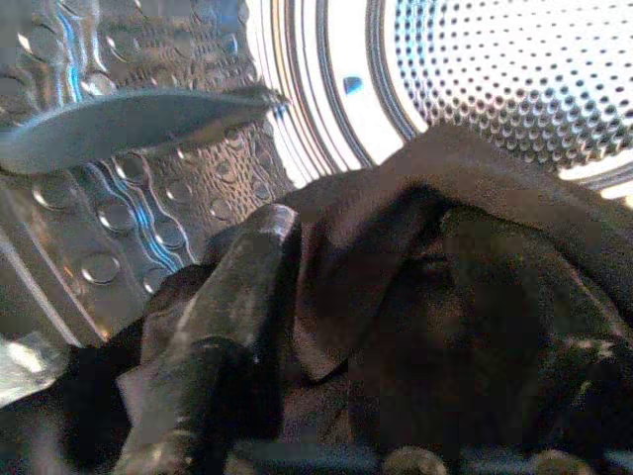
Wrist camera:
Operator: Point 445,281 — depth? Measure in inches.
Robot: 3.7
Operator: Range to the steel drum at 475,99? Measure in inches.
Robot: 17.6
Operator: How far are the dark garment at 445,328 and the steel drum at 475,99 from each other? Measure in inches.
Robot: 16.6
